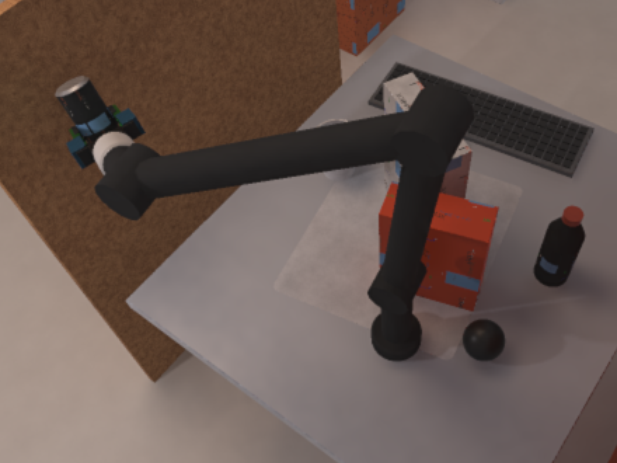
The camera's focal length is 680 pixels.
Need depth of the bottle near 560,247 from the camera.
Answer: 104.6 cm
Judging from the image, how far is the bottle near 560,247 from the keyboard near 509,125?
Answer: 36.7 cm
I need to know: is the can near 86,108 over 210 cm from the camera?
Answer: no
